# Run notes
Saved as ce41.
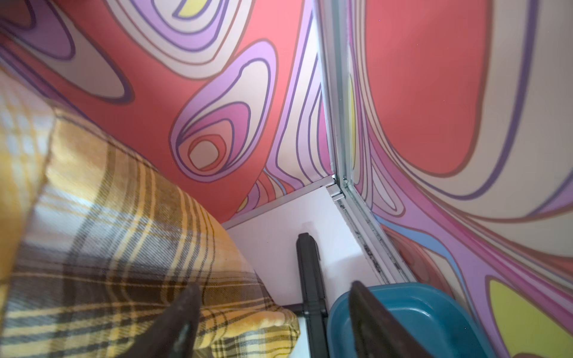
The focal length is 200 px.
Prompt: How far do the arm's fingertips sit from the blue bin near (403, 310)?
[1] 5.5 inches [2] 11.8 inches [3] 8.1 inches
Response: 2

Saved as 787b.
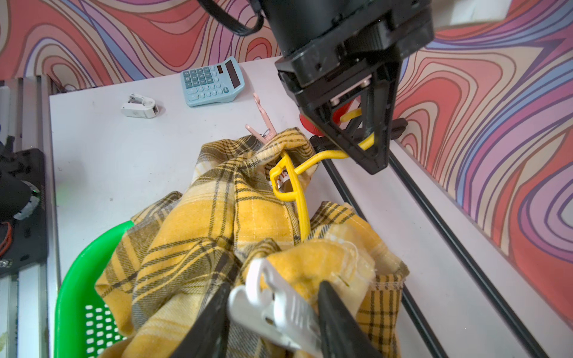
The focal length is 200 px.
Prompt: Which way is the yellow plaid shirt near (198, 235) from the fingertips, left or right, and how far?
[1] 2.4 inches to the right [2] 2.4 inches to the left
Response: 2

